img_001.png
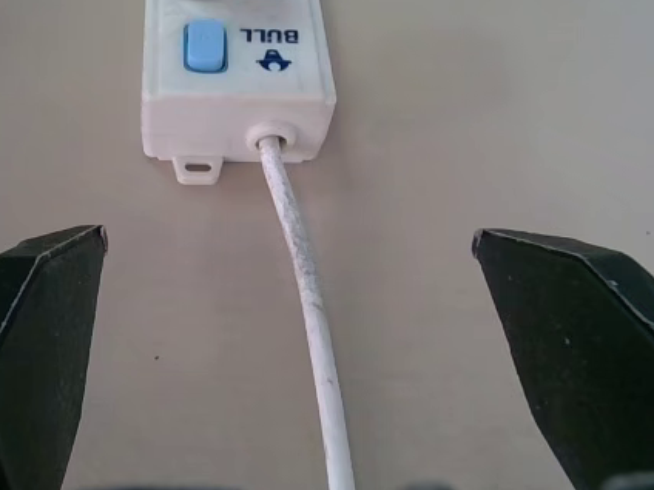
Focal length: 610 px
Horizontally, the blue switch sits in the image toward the left.
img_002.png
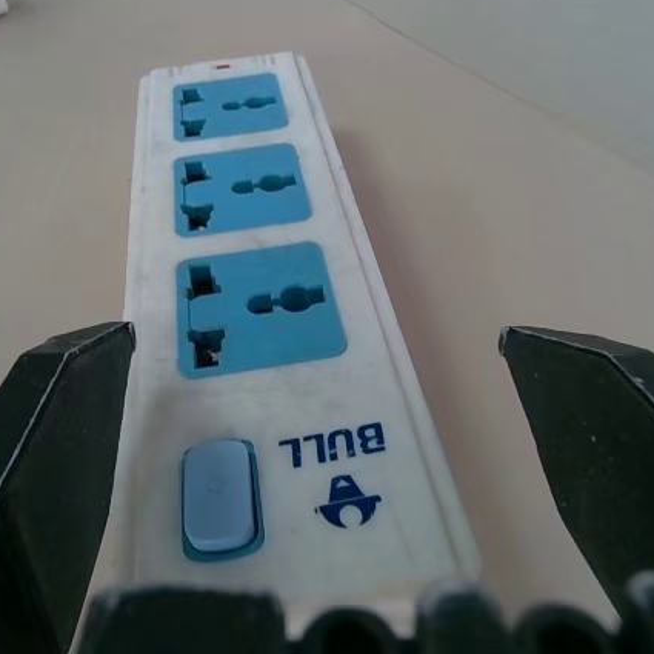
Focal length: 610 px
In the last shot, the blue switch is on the left.
